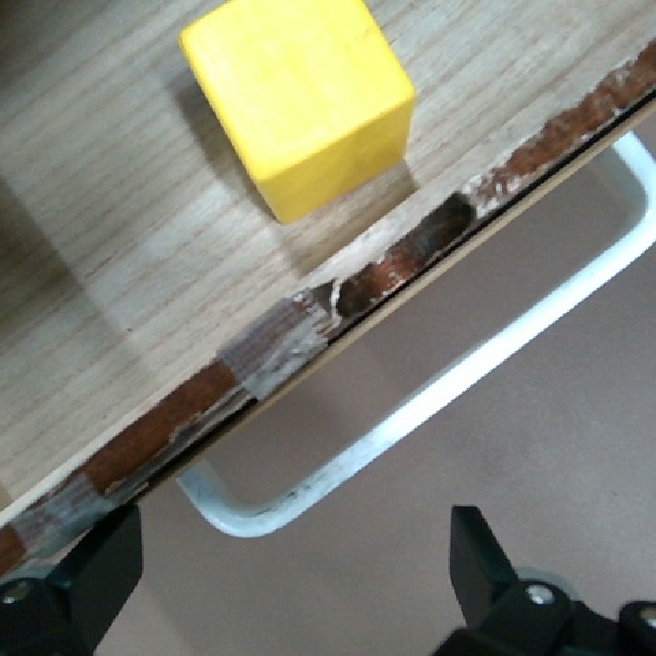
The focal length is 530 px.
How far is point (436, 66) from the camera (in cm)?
19.2
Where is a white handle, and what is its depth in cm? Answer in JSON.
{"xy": [249, 522], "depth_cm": 20.3}
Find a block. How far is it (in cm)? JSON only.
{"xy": [306, 88], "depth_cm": 14.7}
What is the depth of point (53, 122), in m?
0.201
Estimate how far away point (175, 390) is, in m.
0.124
